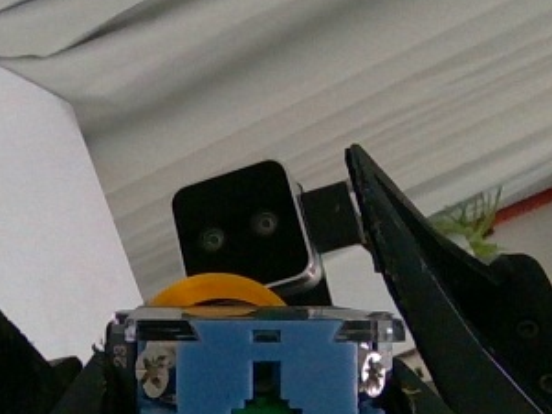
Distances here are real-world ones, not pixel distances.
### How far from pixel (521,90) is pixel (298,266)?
Estimated: 1.228 metres.

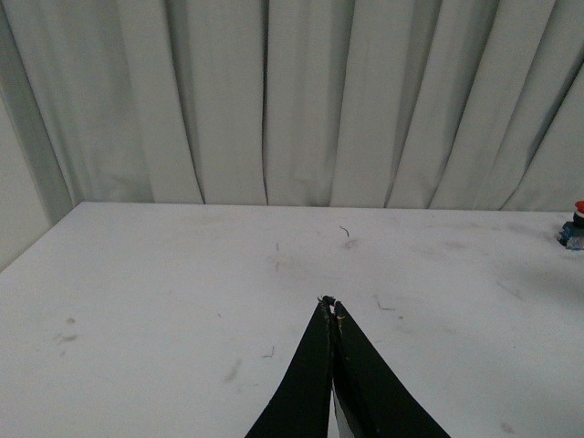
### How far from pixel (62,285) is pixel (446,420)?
Estimated: 0.509 metres.

